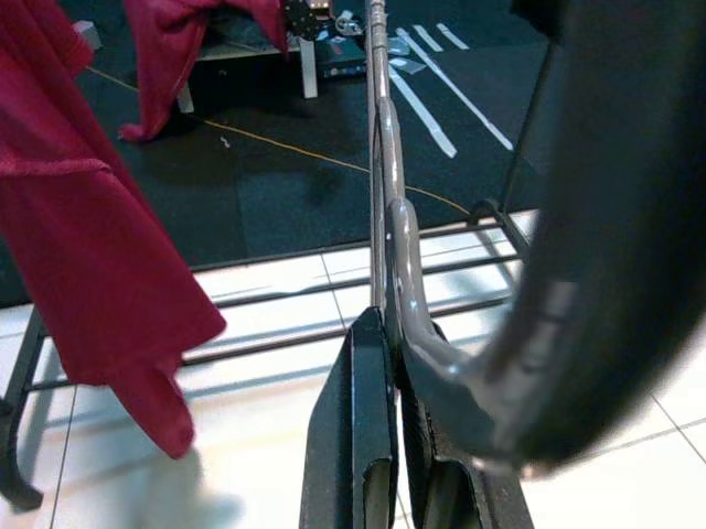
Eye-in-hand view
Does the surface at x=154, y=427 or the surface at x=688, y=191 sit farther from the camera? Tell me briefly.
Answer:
The surface at x=154, y=427, I'd say.
